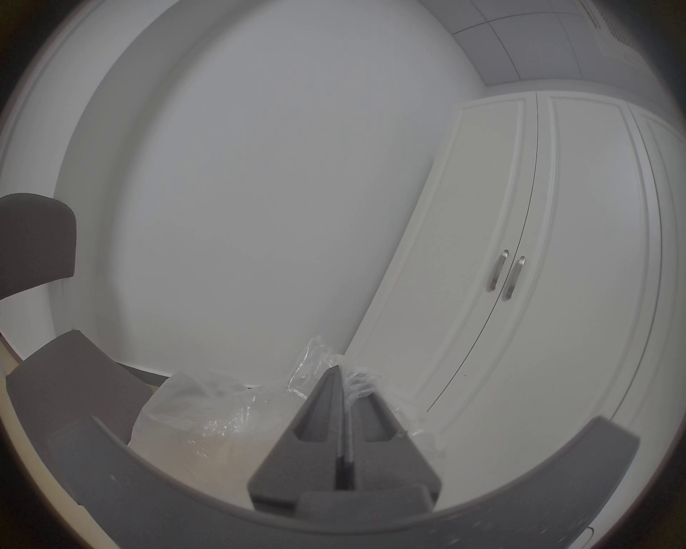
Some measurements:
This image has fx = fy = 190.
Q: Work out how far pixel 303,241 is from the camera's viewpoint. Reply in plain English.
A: The distance from the camera to pixel 303,241 comes out to 72.0cm.
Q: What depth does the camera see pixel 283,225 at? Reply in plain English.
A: Pixel 283,225 is at a depth of 66.3cm.
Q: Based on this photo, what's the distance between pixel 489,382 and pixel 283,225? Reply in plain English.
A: As the crow flies, pixel 489,382 to pixel 283,225 is 78.4cm.
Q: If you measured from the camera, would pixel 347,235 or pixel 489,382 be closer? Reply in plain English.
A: Measured from the camera, the closer of pixel 347,235 and pixel 489,382 is pixel 489,382.
